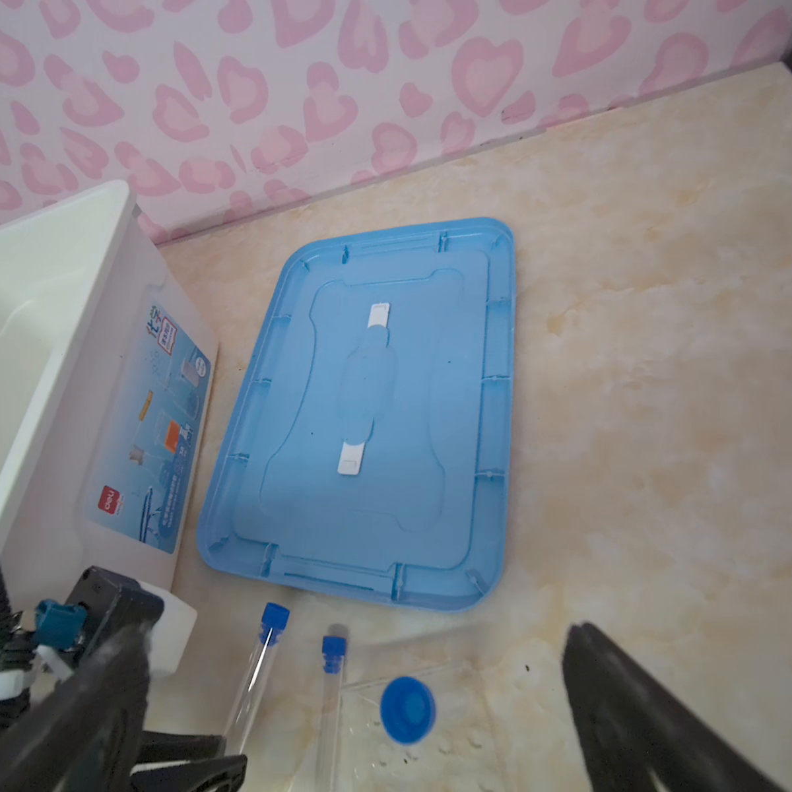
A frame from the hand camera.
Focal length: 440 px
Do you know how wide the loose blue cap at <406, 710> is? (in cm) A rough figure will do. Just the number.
2
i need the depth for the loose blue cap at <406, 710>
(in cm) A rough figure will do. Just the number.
13
